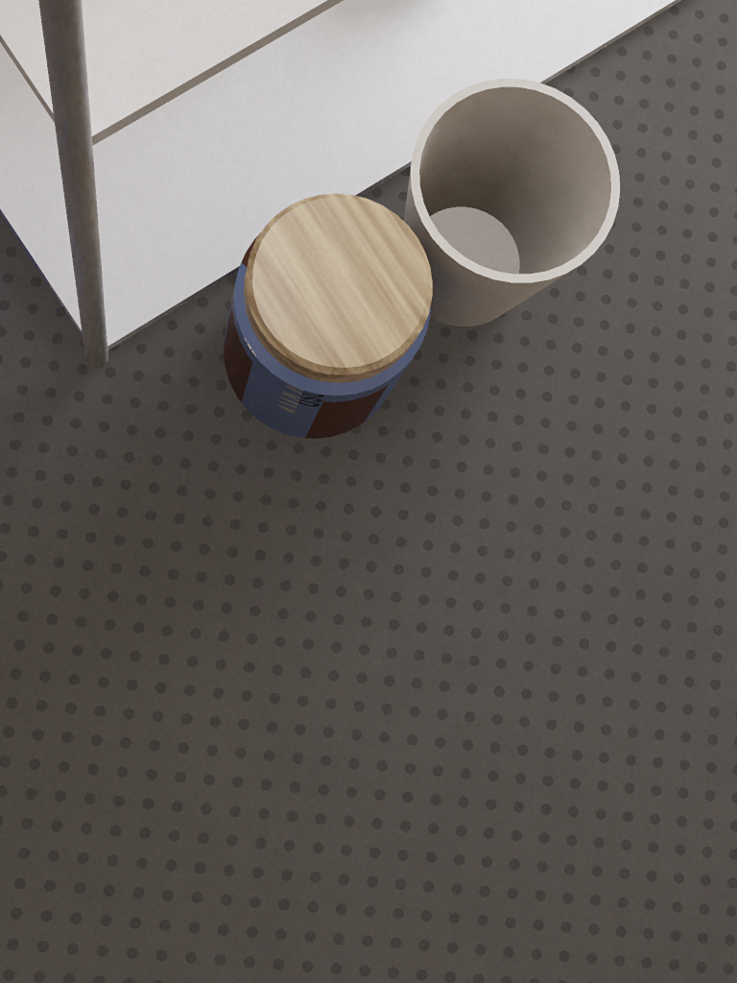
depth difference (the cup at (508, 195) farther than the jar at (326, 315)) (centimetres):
9.5
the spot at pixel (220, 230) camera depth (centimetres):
63.2
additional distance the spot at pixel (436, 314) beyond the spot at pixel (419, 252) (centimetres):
9.2
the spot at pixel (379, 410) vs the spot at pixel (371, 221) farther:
spot at pixel (379, 410)
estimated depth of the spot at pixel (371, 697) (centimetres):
61.7
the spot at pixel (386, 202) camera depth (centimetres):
65.0
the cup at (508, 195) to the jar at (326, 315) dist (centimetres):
12.9
